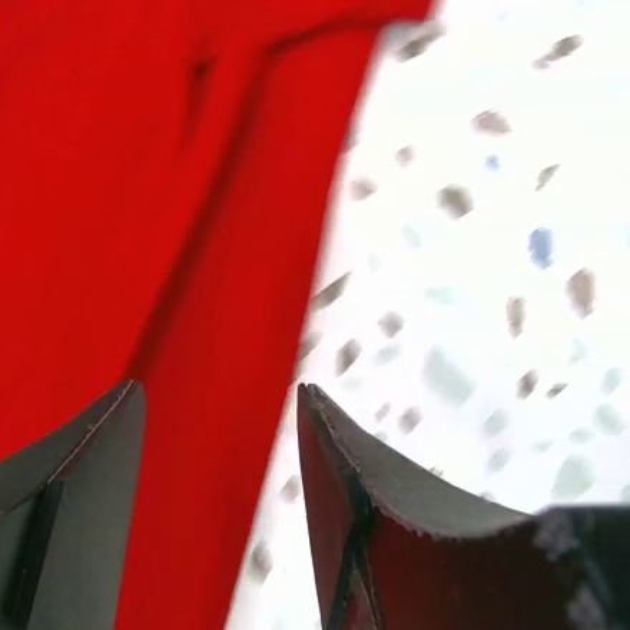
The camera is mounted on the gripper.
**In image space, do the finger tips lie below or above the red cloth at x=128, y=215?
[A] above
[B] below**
[B]

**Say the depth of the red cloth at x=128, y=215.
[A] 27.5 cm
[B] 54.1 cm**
[A]

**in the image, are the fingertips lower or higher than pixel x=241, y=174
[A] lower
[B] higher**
[A]

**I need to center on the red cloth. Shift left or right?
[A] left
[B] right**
[A]

